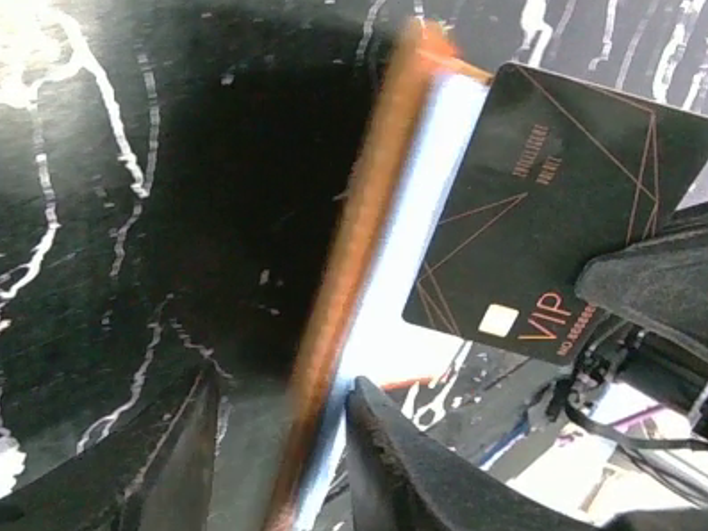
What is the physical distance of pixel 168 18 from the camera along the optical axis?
0.377 feet

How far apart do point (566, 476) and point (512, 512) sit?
2.078ft

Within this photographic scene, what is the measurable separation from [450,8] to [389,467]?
0.401 feet

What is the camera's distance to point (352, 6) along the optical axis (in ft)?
0.486

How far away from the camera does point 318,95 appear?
0.152 m

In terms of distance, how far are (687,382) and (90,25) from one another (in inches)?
18.72

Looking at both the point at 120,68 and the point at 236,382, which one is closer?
the point at 120,68

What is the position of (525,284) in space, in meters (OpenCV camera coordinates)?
(0.046, 0.005, 0.197)

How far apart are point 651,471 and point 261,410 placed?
75.6 cm

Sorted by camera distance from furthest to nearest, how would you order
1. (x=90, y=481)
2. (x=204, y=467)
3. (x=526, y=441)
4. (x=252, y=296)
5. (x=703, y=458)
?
(x=703, y=458), (x=526, y=441), (x=252, y=296), (x=204, y=467), (x=90, y=481)

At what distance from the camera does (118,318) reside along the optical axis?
0.449 ft

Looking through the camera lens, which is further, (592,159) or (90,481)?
(592,159)

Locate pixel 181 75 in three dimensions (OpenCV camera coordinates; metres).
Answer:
(-0.031, -0.033, 0.122)

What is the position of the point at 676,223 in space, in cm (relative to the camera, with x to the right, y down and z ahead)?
(8.3, -1.1, 18.9)

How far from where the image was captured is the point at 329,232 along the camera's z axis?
18.0cm

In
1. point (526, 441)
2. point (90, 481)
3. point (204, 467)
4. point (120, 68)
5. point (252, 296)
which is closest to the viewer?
point (90, 481)

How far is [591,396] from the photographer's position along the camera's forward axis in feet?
1.561

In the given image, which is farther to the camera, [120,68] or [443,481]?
[120,68]

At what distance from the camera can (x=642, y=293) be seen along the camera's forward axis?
0.619 ft

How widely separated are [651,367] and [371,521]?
1.444ft

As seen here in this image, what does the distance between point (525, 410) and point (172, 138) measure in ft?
1.140

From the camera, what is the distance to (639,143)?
6.97 inches

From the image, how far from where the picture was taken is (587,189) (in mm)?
182
